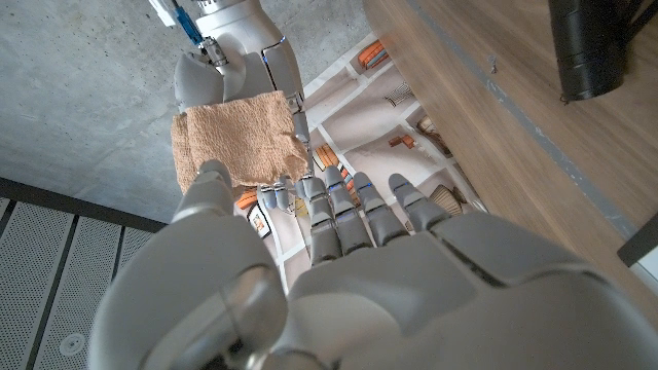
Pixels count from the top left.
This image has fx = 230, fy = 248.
Give me the range from the camera to the surface at column 258, row 225.
A. 727 mm
B. 152 mm
C. 332 mm
D. 69 mm
A. 727 mm
Find the depth of the surface at column 138, row 210.
A. 2353 mm
B. 1319 mm
B. 1319 mm
Tell me how far it is between the surface at column 51, row 35 and the surface at column 258, row 225.
A. 751 mm
B. 1627 mm
A. 751 mm
